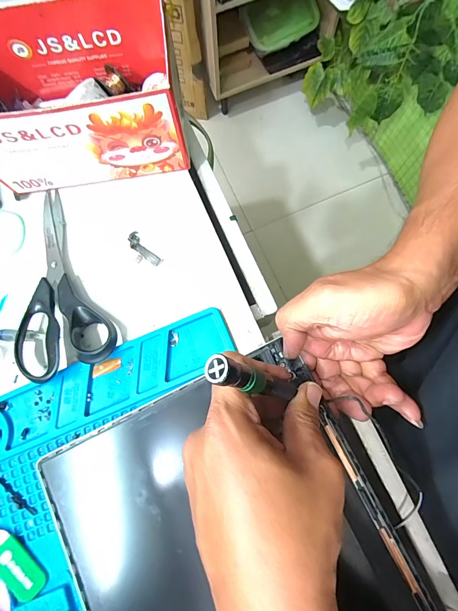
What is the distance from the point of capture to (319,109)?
116.7 centimetres

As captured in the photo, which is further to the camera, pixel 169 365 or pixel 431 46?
pixel 431 46

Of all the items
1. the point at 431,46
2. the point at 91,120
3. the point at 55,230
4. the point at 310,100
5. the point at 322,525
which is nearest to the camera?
the point at 322,525

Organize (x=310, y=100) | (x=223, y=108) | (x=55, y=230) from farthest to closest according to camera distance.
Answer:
(x=223, y=108)
(x=310, y=100)
(x=55, y=230)

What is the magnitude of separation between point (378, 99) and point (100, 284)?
0.89 metres

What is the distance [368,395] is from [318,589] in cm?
13.8

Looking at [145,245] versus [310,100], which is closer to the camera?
[145,245]

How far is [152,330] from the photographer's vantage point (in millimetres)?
283

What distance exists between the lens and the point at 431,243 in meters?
0.22

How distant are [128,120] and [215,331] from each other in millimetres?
177

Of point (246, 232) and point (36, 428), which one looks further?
point (246, 232)

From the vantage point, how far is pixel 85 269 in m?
0.30

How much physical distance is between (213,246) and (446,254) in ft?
0.60

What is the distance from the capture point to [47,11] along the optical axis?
0.25m

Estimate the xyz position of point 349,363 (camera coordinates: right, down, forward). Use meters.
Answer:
(0.100, 0.048, 0.266)

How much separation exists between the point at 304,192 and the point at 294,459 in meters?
1.06

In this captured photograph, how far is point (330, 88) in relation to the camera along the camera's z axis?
100.9cm

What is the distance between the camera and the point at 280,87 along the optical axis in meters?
1.16

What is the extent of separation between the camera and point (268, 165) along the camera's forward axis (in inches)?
44.53

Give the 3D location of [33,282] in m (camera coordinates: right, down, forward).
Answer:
(-0.176, -0.021, 0.289)

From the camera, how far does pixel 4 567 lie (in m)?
0.24

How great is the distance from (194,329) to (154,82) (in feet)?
0.76

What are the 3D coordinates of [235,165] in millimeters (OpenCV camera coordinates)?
(22, -488, 1121)
